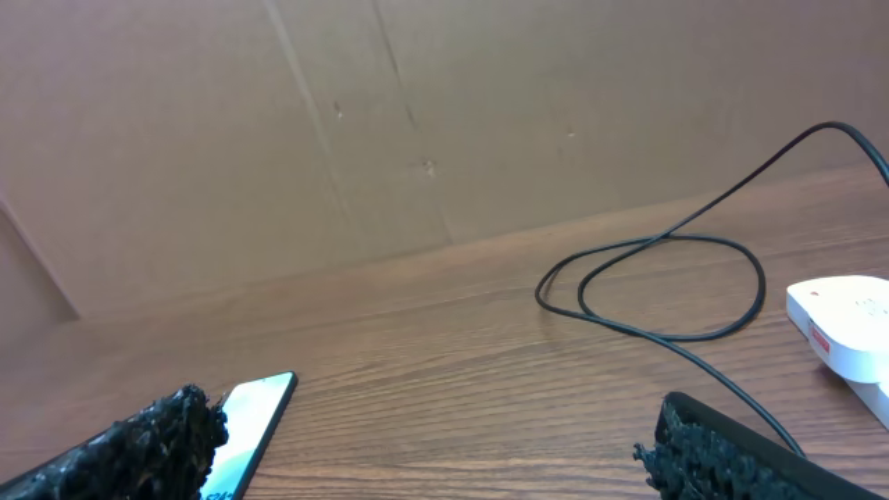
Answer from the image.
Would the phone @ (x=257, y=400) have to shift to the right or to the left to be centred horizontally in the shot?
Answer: Right
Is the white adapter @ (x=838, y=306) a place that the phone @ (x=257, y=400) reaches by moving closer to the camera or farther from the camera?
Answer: Closer
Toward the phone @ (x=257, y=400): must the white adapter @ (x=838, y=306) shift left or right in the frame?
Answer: Left
